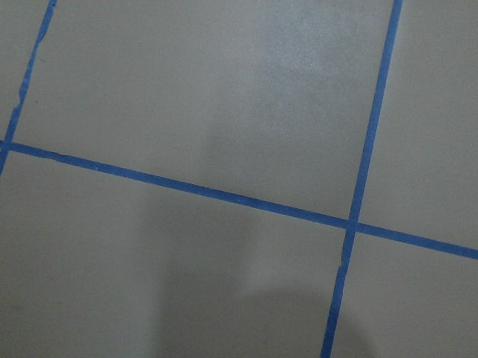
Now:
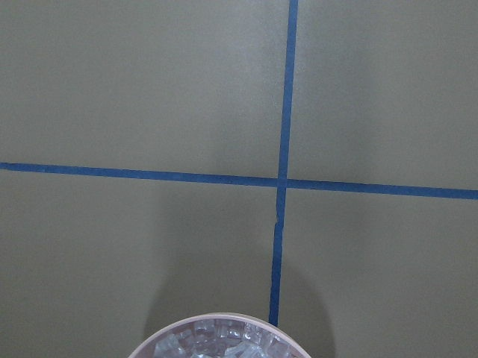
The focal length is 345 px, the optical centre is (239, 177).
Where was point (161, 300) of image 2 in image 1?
[207, 328]
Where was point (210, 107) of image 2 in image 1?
[287, 132]
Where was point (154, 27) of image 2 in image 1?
[238, 35]
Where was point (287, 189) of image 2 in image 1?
[358, 234]
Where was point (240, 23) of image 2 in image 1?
[331, 48]
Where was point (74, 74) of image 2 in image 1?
[144, 70]
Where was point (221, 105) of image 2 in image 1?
[299, 132]
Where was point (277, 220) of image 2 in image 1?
[341, 264]
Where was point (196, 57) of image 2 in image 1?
[279, 76]
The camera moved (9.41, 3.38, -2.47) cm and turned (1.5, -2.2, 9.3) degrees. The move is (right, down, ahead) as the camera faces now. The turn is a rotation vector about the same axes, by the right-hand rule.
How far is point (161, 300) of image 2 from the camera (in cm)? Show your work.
Same point in image 1: (207, 328)
Lens distortion: small
With the camera's turn undone = (207, 328) rotated by (-1.5, 2.2, -9.3) degrees = (246, 341)
Shift in x = 246 − 161 = 85 px
Pixels from centre = 246 − 239 = 7 px
Depth = (focal length × move right − pixels from centre × move ahead) / shift = (345 × 9.41 − 7 × (-2.47)) / 85 = (3246.45 − (-17.29)) / 85 = 3263.74 / 85 = 38.4 cm
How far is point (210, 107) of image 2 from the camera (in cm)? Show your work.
Same point in image 1: (287, 132)
Lens distortion: small
With the camera's turn undone = (287, 132) rotated by (-1.5, 2.2, -9.3) degrees = (293, 133)
Shift in x = 293 − 210 = 83 px
Pixels from centre = 293 − 239 = 54 px
Depth = (focal length × move right − pixels from centre × move ahead) / shift = (345 × 9.41 − 54 × (-2.47)) / 83 = (3246.45 − (-133.38)) / 83 = 3379.83 / 83 = 40.7 cm
